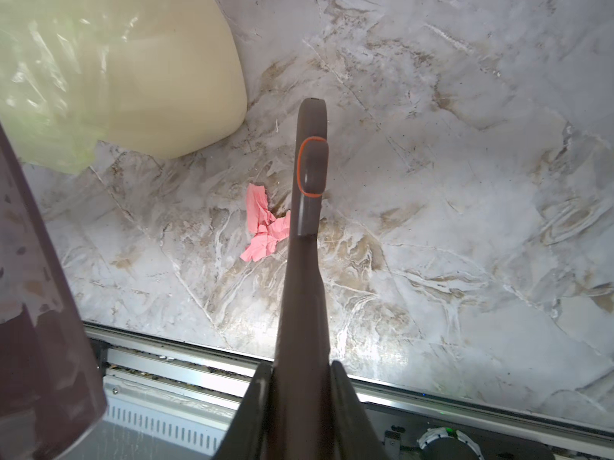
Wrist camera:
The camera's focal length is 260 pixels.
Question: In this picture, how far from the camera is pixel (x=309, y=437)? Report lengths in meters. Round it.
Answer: It's about 0.07 m away.

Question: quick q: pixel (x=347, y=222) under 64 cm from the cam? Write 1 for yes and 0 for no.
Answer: 1

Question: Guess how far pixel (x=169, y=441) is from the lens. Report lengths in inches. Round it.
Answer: Roughly 15 in from the viewpoint.

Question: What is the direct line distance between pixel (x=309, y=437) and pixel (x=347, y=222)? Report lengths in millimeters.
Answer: 284 mm or so.

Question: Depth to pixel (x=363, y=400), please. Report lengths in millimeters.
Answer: That's 333 mm.

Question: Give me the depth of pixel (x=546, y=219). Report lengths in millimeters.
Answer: Around 294 mm.

